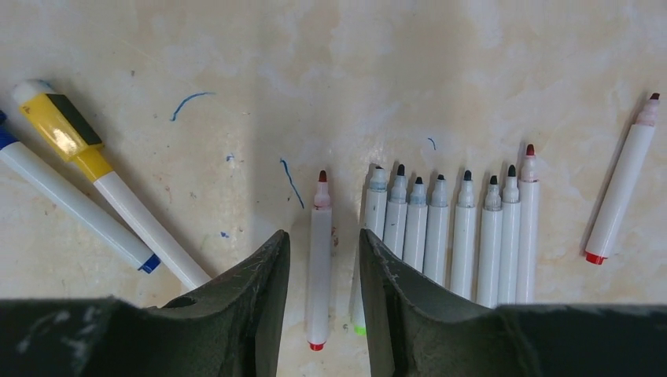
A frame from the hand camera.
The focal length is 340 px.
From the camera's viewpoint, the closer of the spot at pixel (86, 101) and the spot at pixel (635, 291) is the spot at pixel (86, 101).
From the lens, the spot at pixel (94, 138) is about 133 mm away.
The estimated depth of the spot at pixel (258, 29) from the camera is 136 mm.
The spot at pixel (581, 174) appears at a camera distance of 168 mm.
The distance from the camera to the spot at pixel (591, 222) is 175 mm.
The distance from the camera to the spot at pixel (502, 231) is 163 mm.
